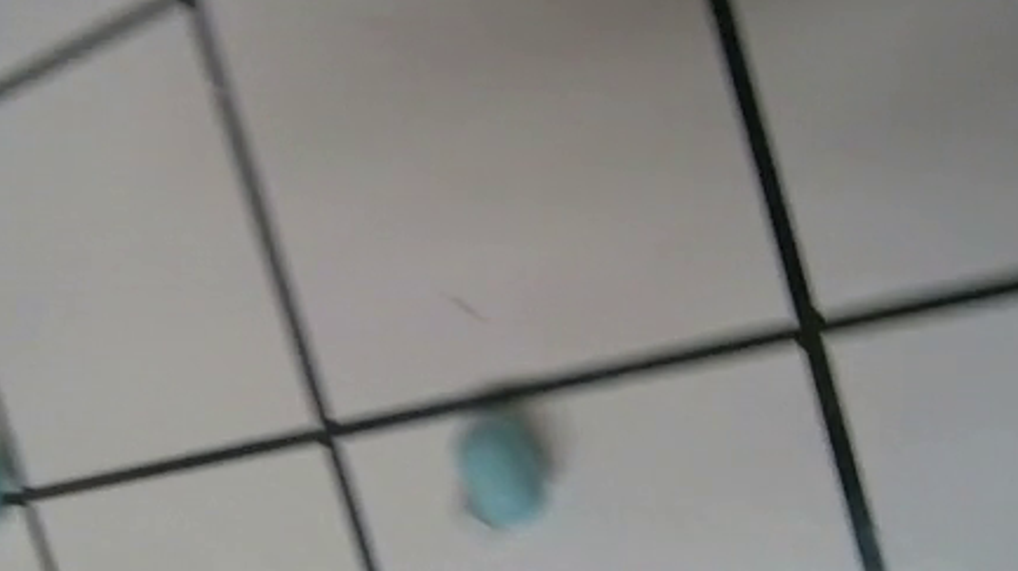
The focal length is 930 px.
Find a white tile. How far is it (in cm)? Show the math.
Position in the image: (494, 123)
Opposite edges: (267, 174), (712, 47)
Apparent size = sqrt((712 - 267)^2 + (174 - 47)^2) = 463 px
True size: about 9.2 cm
Distance = focal length * true size / apparent size = 930 * 9.2 / 463 = 18.5 cm
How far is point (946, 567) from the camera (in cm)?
15.6
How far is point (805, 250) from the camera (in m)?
0.156
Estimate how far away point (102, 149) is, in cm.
21.6
